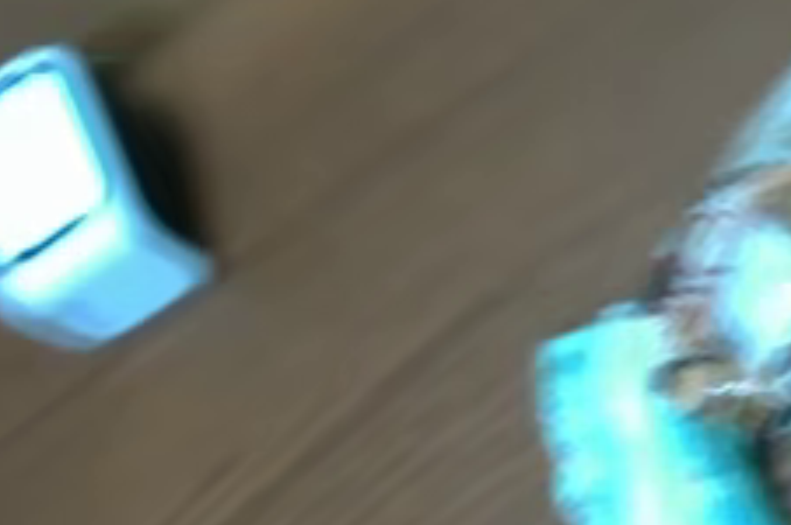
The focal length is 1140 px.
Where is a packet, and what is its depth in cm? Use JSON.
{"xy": [656, 484], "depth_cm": 37.5}
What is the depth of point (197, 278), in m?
0.567
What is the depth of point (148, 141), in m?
0.609
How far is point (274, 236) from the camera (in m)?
0.556
